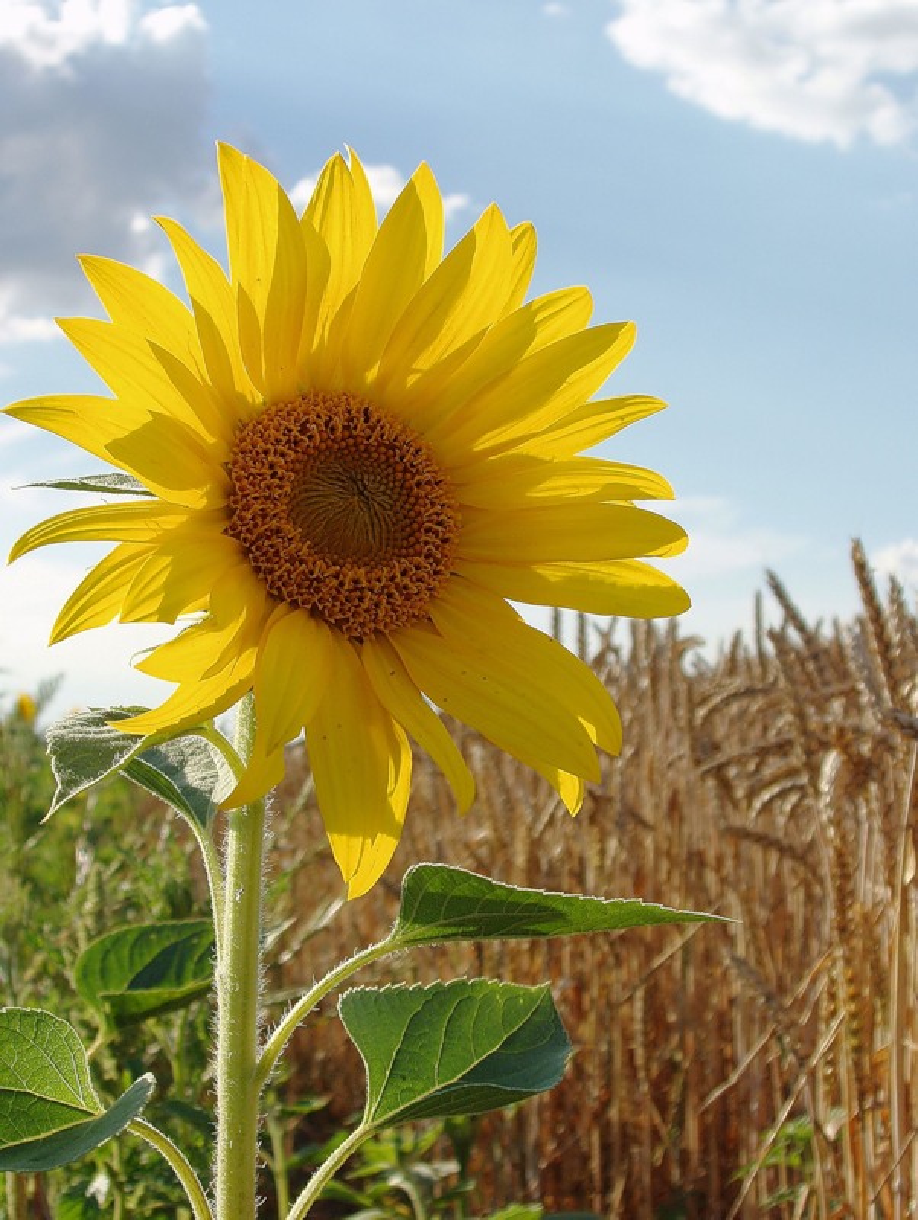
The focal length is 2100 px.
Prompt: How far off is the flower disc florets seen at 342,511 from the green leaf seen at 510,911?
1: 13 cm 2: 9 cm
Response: 1

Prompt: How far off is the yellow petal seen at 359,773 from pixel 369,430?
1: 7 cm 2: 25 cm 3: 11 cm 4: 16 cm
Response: 3

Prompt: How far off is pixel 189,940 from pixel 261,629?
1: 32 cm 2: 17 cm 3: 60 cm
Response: 2

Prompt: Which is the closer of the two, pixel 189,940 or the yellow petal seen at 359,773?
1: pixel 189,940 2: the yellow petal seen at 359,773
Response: 2

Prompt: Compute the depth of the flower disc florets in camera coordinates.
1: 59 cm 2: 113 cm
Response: 1

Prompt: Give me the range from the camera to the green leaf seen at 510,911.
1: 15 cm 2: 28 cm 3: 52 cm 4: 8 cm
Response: 3

